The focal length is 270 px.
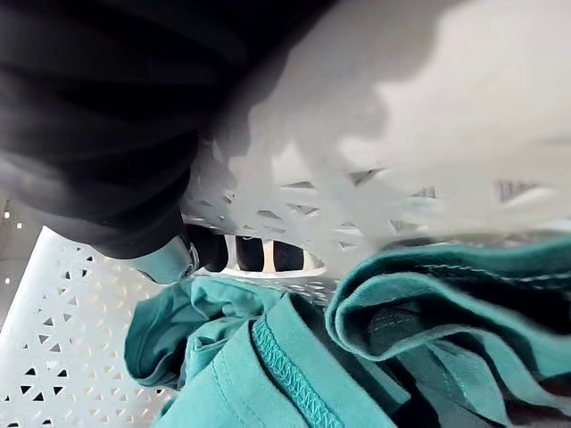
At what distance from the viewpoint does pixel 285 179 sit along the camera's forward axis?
0.216 ft

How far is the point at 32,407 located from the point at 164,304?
0.091 metres

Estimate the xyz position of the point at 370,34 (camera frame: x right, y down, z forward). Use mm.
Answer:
(14, -29, 41)

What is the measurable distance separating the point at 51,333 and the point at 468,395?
0.695 feet

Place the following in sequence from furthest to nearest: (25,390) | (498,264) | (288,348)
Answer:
(25,390), (288,348), (498,264)

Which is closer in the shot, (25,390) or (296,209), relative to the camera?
(296,209)

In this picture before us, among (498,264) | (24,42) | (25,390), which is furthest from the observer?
(25,390)

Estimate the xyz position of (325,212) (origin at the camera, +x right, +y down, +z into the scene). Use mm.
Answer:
(12, -3, 68)

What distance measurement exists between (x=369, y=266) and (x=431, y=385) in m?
0.060

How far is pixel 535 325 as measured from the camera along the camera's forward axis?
56 mm

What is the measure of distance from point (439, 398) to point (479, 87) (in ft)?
0.331

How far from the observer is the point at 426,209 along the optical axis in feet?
0.185

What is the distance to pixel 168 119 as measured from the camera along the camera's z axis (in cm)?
5.1

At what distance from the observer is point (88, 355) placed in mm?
181

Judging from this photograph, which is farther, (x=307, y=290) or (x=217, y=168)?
(x=307, y=290)

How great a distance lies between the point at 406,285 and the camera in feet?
0.214

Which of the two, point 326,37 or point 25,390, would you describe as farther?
point 25,390

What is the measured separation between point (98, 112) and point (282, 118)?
0.032 meters

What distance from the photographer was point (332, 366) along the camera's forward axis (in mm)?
96

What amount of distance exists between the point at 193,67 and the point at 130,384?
9.07 inches

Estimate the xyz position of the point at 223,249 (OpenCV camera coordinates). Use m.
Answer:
(-0.023, 0.010, 0.113)

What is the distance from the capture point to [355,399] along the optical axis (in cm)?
9.1

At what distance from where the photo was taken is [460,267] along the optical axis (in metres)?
0.061
